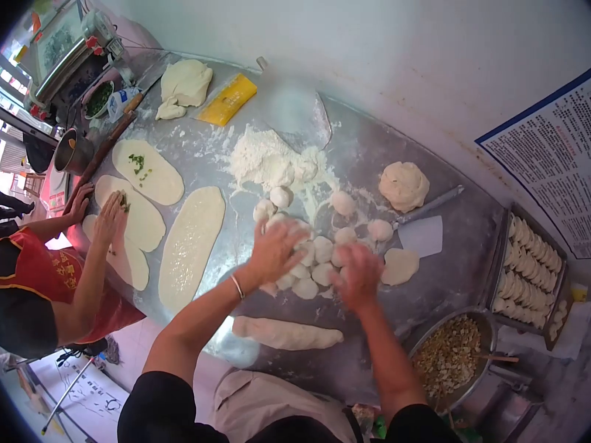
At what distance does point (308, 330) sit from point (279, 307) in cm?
8.9

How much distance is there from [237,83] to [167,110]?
0.212m

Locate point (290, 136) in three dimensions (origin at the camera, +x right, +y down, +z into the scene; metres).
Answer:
(-0.013, -0.213, 0.547)

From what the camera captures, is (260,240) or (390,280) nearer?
(260,240)

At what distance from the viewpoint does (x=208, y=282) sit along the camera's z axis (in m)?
0.526

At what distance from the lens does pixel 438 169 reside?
0.569m

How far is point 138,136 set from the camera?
527 millimetres

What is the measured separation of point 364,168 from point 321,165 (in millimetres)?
113

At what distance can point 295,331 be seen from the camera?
48.5cm

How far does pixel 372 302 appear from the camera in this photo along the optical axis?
43.5cm

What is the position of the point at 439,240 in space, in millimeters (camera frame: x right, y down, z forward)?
(405, 57, 553)

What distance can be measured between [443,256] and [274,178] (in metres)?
0.518

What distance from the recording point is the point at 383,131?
56.4 centimetres

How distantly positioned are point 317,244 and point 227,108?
0.418 metres

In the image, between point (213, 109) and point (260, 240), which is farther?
point (213, 109)

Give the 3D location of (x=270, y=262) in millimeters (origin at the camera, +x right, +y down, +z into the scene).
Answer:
(-50, 81, 444)

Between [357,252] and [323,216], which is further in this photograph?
[323,216]

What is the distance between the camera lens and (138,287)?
50.1 centimetres

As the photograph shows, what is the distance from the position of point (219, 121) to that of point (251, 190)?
208 mm

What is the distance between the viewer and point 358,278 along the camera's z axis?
1.469ft

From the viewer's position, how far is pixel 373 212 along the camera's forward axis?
0.553 metres
